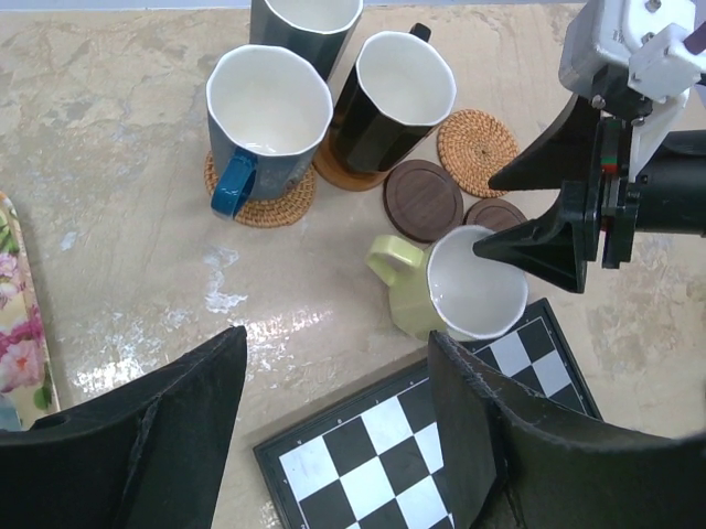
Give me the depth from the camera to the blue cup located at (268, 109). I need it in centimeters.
About 29.9 centimeters
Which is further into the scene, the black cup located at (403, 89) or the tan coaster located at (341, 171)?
The tan coaster
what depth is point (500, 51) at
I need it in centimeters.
About 53.7 centimeters
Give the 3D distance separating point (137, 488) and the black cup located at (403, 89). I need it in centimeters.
About 33.9 centimeters
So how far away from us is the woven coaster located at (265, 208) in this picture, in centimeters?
About 38.2 centimeters
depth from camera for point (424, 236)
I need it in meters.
About 0.429 meters
